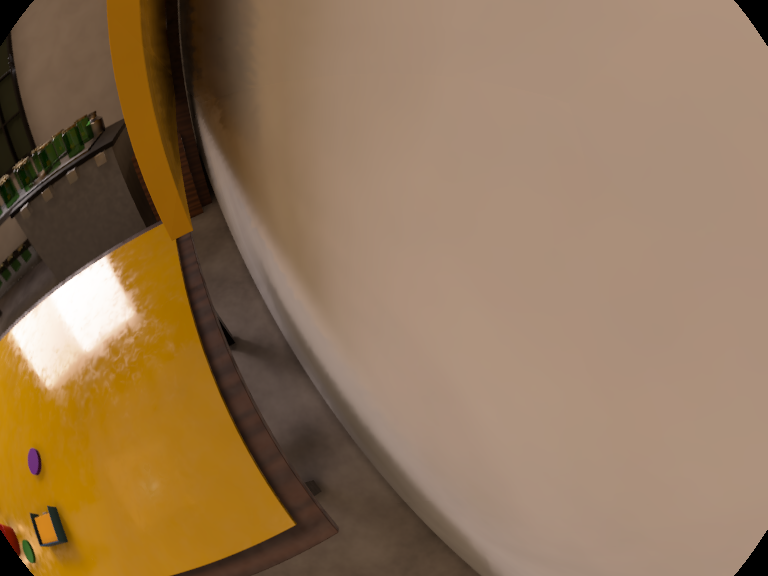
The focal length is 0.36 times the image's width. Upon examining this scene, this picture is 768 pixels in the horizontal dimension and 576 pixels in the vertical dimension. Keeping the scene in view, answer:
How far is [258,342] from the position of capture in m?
1.284

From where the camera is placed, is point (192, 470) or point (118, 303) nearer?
point (192, 470)

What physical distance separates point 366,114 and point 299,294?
0.400m

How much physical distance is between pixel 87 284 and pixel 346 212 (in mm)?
972

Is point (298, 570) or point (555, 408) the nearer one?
point (555, 408)

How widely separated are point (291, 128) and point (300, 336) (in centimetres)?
63.1

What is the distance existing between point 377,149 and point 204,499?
565 mm

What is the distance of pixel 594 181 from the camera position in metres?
0.063

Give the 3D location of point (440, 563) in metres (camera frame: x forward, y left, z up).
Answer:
(0.717, -0.239, -1.166)

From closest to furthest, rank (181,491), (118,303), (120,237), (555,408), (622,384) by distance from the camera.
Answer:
(622,384), (555,408), (181,491), (118,303), (120,237)

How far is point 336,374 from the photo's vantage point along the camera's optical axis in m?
0.555

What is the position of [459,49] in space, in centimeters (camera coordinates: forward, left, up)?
(7.3, -2.9, 9.0)

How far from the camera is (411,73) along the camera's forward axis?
0.314ft

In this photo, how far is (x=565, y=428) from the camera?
11.1 cm

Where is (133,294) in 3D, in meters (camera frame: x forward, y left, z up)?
(0.521, 0.679, -0.018)

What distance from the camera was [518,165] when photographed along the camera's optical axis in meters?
0.083

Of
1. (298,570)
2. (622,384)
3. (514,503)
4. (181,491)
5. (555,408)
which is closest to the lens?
(622,384)

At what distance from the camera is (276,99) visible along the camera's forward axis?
0.216 metres

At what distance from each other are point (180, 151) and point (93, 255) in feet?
3.624

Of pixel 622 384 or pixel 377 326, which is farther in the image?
pixel 377 326

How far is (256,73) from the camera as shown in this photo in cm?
22.9

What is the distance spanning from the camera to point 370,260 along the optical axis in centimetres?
20.6

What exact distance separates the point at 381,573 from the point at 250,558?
0.853 metres
